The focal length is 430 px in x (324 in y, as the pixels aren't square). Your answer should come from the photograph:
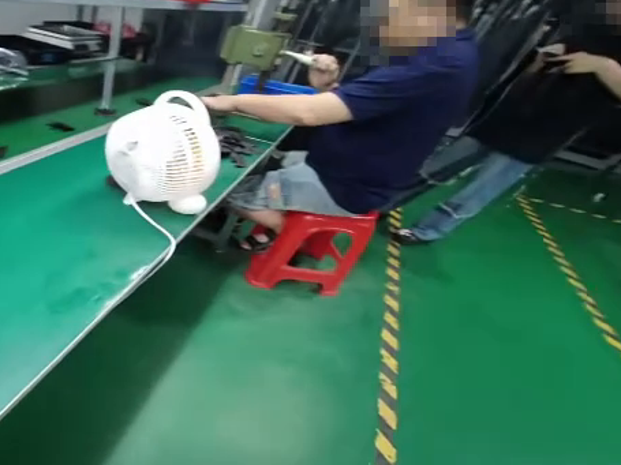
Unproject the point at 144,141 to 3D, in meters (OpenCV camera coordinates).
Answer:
(-0.268, -0.202, 0.688)

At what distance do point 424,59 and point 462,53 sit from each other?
7.9cm

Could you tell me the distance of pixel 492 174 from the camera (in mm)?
2511

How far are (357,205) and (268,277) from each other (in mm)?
479

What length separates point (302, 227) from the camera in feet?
5.819

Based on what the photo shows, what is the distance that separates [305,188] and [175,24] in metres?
4.580

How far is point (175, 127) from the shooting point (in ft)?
2.268

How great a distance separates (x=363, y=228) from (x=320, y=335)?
56.5 cm

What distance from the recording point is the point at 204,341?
4.366ft

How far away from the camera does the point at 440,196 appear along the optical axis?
2.722 m

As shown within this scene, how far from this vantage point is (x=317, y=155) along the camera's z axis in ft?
5.308

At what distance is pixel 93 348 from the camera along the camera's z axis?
36.28 inches

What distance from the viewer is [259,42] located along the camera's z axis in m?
1.413

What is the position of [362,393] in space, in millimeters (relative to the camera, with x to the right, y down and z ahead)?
(159, 718, 1535)

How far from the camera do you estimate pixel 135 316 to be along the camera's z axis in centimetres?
124.4

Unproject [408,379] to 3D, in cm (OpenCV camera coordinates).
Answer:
(33.6, 73.4, 178.0)
